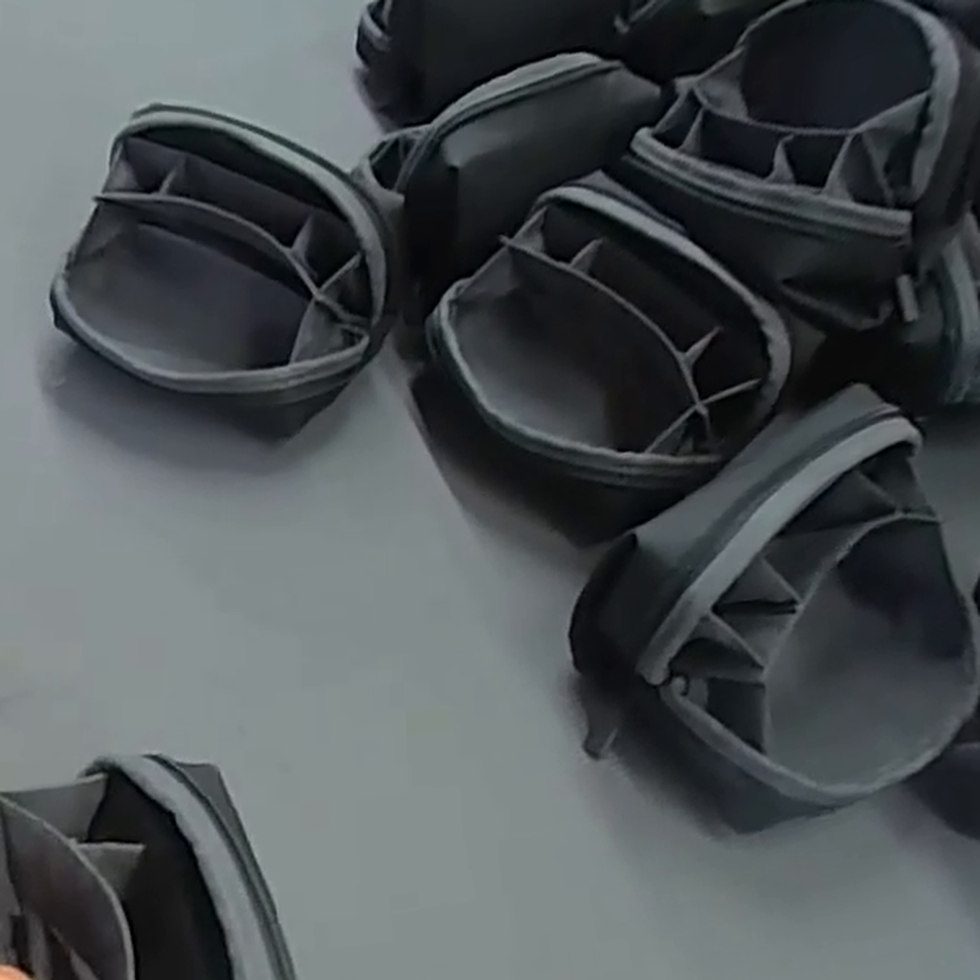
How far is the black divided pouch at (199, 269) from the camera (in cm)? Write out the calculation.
Opposite edges: (91, 209), (386, 336)
Physical size ≈ 17.1 cm
Size in the image = √((386 - 91)² + (336 - 209)²) = 321 px
Focal length ≈ 1020 px
Depth = focal length × physical size / size in the image = 1020 × 17.1 / 321 = 54.3 cm
